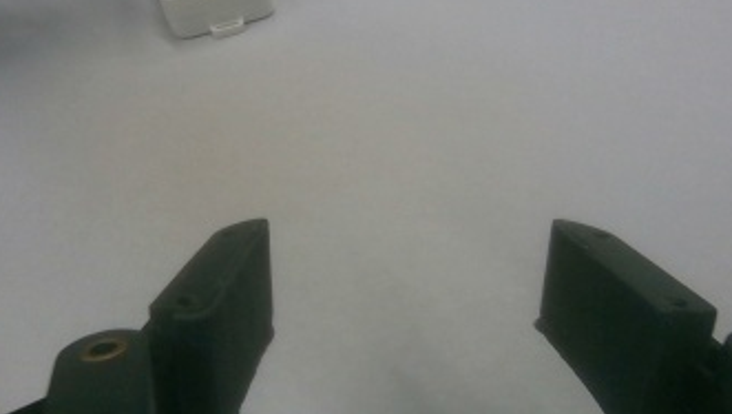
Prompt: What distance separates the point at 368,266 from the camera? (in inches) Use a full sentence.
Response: The point at 368,266 lies at roughly 8.2 inches from the camera.

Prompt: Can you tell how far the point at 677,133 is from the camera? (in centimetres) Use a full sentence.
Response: The distance between the lens and the point at 677,133 is 24.2 centimetres.

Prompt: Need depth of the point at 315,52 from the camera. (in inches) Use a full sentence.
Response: The point at 315,52 is at a depth of 12.1 inches.

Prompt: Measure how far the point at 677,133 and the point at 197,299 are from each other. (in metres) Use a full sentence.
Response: Taking depth into account, the point at 677,133 and the point at 197,299 are 0.254 metres apart.

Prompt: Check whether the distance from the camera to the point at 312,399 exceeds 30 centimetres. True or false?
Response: false

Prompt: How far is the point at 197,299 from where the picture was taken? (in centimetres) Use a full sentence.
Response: In this image, the depth of the point at 197,299 is roughly 7.6 centimetres.

